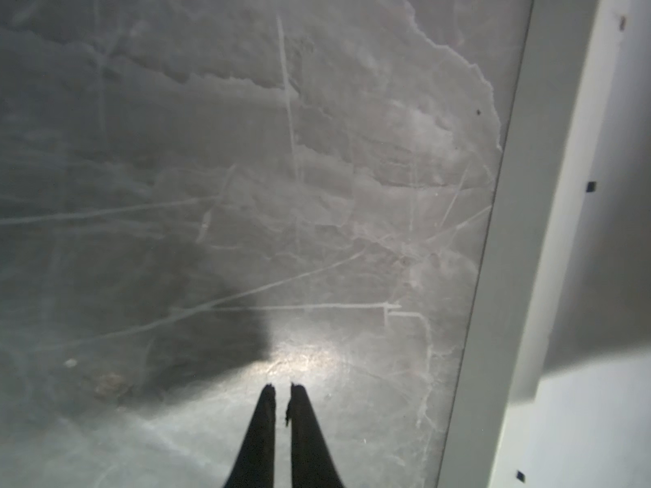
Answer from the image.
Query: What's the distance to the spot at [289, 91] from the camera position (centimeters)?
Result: 9.6cm
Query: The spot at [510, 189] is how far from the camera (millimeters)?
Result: 146mm
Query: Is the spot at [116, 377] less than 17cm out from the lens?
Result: yep
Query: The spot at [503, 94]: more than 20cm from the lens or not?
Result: nope
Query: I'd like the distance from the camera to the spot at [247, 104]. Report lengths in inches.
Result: 3.6in
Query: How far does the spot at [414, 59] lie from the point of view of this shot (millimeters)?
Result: 116mm
